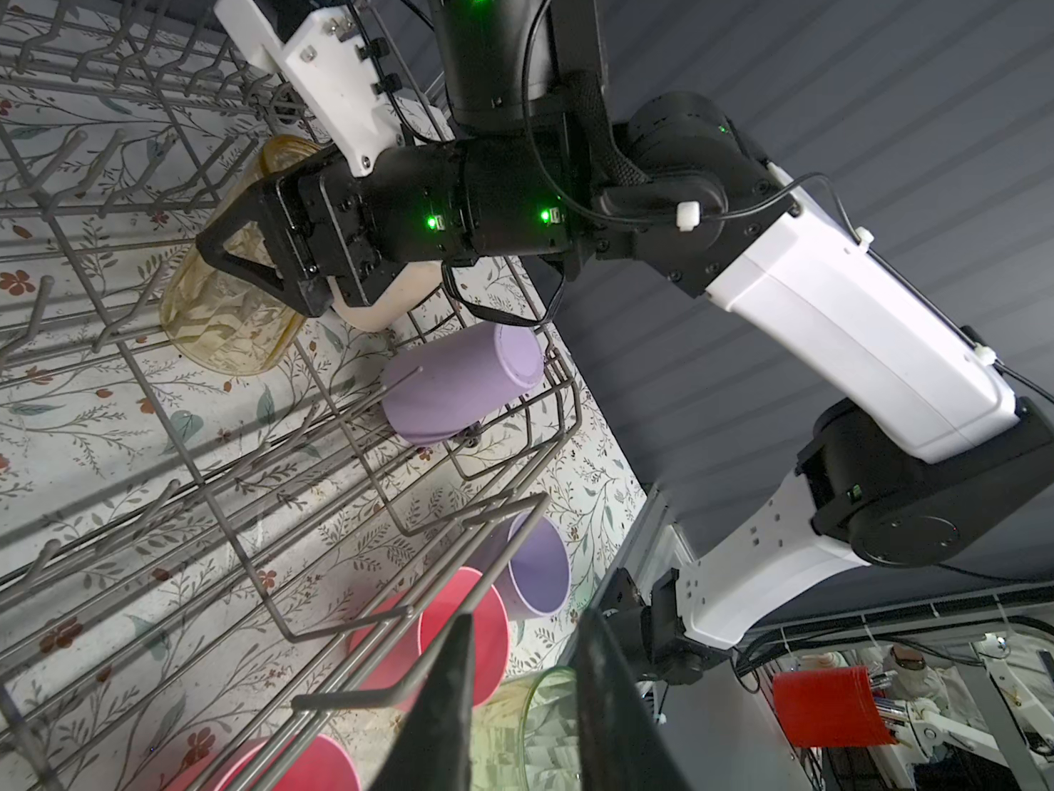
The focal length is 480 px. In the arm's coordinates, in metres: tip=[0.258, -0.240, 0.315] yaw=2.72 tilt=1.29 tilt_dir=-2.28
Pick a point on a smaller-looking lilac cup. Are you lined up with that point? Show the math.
Smaller-looking lilac cup: at (528, 602)
Spot straight below the gripper: (128, 748)
Error right in the picture ≈ 0.199 m
Error up in the picture ≈ 0.085 m
Picture right, in the arm's axes = (cos(yaw), sin(yaw)) = (cos(2.72), sin(2.72)) = (-0.912, 0.409)
Picture up, in the arm's axes = (-sin(yaw), cos(yaw)) = (-0.409, -0.912)
Move = error right × picture right + error up × picture up = 0.199 × (-0.912, 0.409) + 0.085 × (-0.409, -0.912) = (-0.216, 0.004) m
Target = tip + move = (0.258, -0.240) + (-0.216, 0.004) = (0.042, -0.236) m
Distance to move = √((-0.216)² + 0.004²) = 0.216 m
Lined up (within 0.02 m)? 0.216 ≥ 0.02, so no
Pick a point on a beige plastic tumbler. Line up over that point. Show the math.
Beige plastic tumbler: at (228, 322)
Spot straight below the gripper: (128, 748)
Error right in the picture ≈ -0.056 m (as if seen from straight overhead; perspective puts the point's pixel right of the landing spot)
Error up in the picture ≈ 0.188 m
Picture right, in the arm's axes = (cos(yaw), sin(yaw)) = (cos(2.72), sin(2.72)) = (-0.912, 0.409)
Picture up, in the arm's axes = (-sin(yaw), cos(yaw)) = (-0.409, -0.912)
Move = error right × picture right + error up × picture up = -0.056 × (-0.912, 0.409) + 0.188 × (-0.409, -0.912) = (-0.026, -0.194) m
Target = tip + move = (0.258, -0.240) + (-0.026, -0.194) = (0.232, -0.434) m
Distance to move = √((-0.026)² + (-0.194)²) = 0.196 m
Lined up before the move (within 0.02 m)? 0.196 ≥ 0.02, so no
